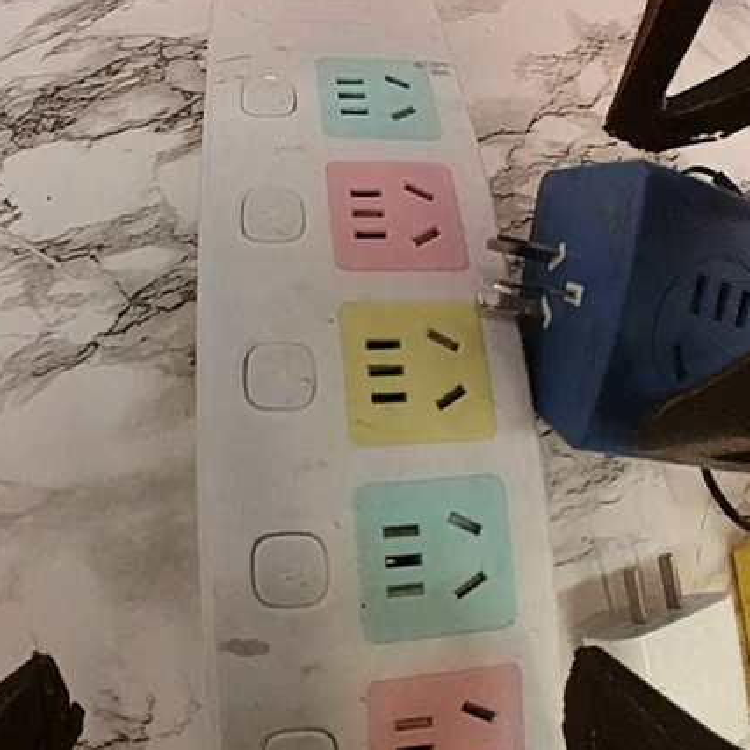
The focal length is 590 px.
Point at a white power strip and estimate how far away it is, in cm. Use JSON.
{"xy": [380, 610], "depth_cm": 11.5}
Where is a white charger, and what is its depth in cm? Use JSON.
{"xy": [680, 647], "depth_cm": 11.8}
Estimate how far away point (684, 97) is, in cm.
10.9
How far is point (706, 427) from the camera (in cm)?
7.4
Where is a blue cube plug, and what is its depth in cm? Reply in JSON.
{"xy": [680, 269], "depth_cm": 9.8}
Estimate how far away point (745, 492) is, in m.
0.159
